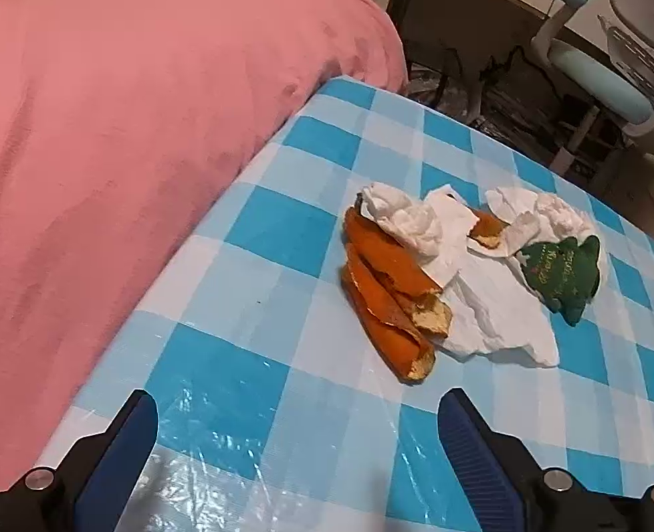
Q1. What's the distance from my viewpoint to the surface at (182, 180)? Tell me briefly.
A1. 9.0 in from the camera.

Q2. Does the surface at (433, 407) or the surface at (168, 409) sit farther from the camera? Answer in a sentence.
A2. The surface at (433, 407) lies farther out.

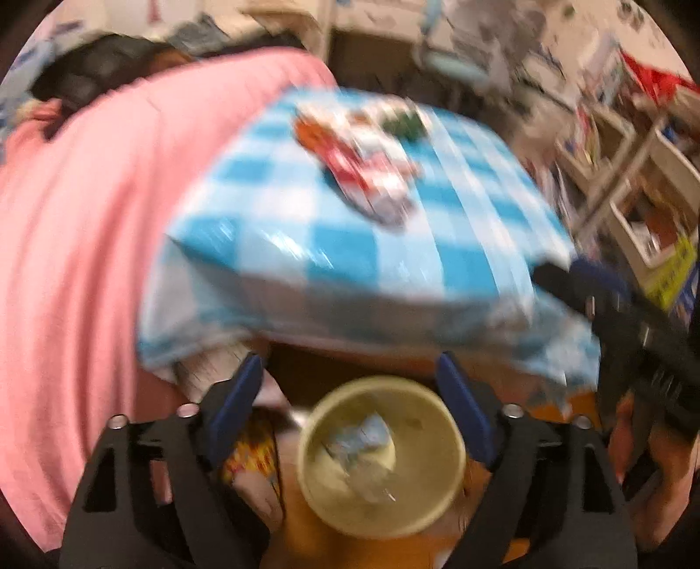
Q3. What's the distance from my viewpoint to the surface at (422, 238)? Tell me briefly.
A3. 9.4 in from the camera.

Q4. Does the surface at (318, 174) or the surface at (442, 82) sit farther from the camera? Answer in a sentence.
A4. The surface at (442, 82) lies farther out.

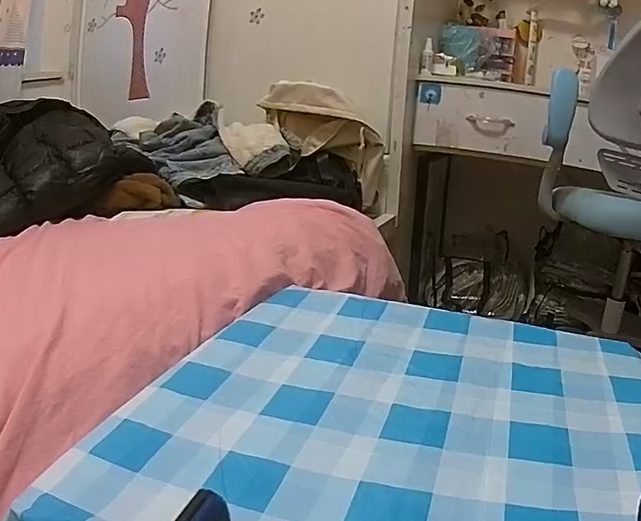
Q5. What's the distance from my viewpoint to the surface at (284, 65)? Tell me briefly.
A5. 56.0 in from the camera.

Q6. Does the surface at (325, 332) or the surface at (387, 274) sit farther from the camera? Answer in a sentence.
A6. The surface at (387, 274) lies farther out.

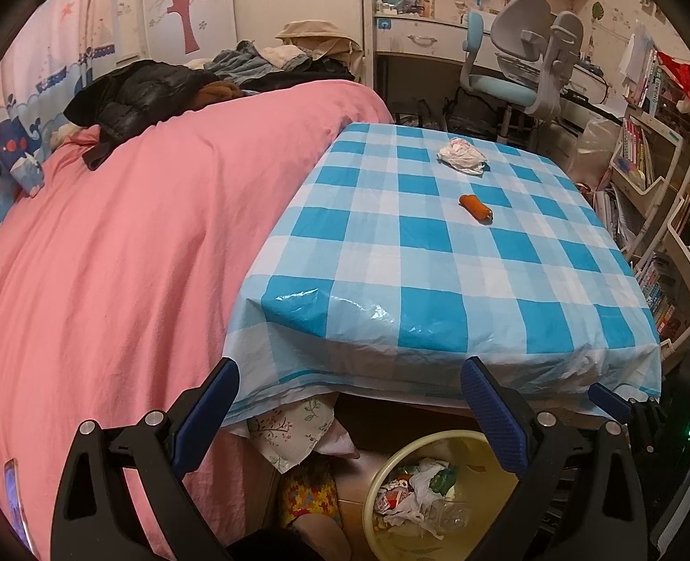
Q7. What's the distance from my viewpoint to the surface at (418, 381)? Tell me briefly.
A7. 9.3 in from the camera.

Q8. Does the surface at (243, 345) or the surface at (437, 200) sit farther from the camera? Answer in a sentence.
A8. The surface at (437, 200) lies farther out.

